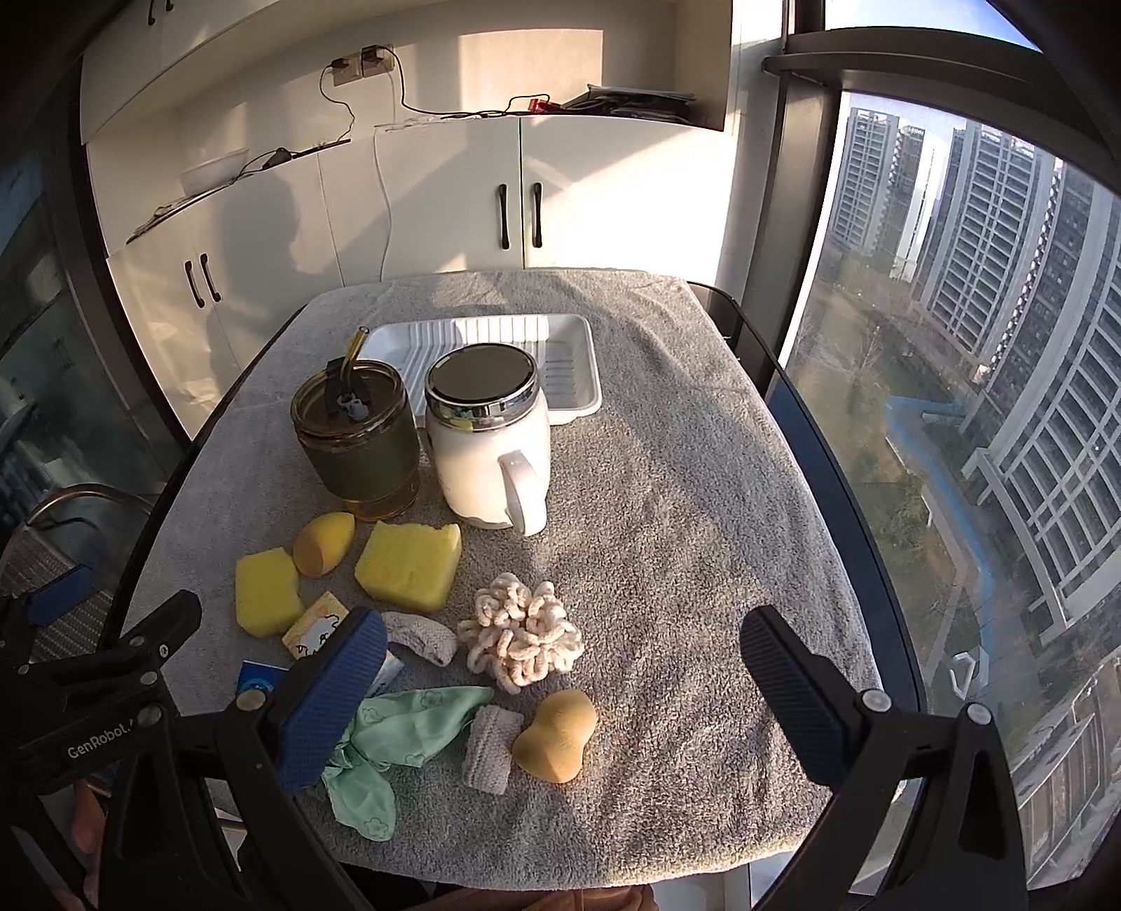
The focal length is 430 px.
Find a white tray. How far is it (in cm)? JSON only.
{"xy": [558, 340], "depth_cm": 50.8}
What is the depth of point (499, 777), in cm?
19.9
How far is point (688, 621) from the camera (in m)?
0.278
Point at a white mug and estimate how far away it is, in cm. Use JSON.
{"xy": [488, 409], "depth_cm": 25.1}
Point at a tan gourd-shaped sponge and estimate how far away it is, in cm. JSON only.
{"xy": [551, 748], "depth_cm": 19.5}
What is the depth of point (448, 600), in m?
0.288
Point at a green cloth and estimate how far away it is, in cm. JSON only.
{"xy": [399, 729], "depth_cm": 20.0}
